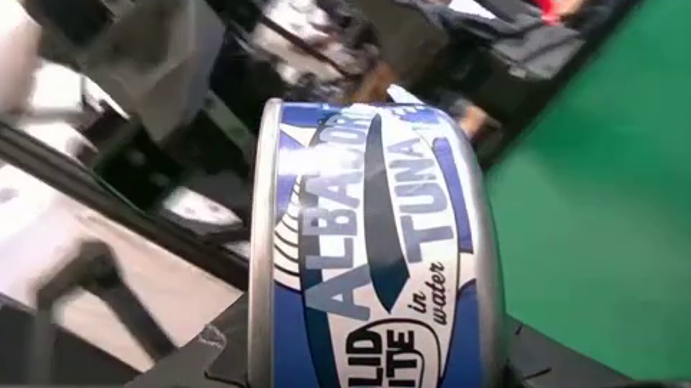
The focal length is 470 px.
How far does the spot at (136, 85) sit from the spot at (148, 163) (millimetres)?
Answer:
Estimated: 73 mm.
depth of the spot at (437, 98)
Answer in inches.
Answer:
The spot at (437, 98) sits about 19.9 in away.
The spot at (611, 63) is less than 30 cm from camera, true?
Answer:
nope
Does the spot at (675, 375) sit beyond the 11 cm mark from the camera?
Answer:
yep
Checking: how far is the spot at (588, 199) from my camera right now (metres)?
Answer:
It's roughly 0.363 m from the lens.
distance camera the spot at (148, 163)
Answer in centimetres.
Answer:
It's roughly 24.4 cm from the lens.
